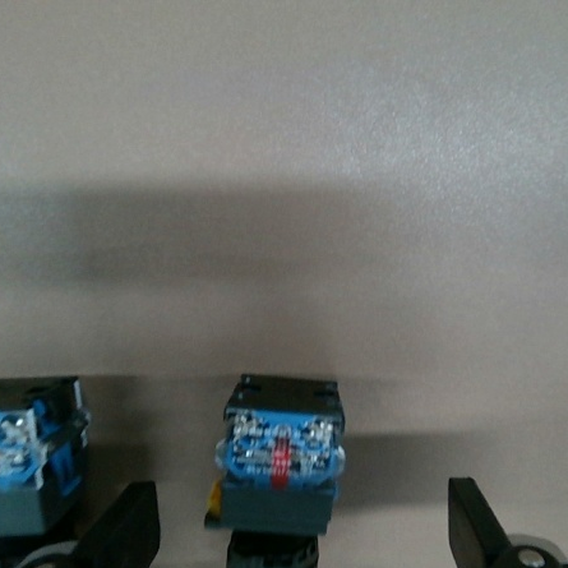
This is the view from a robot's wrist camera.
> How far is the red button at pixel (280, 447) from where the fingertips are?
29 mm
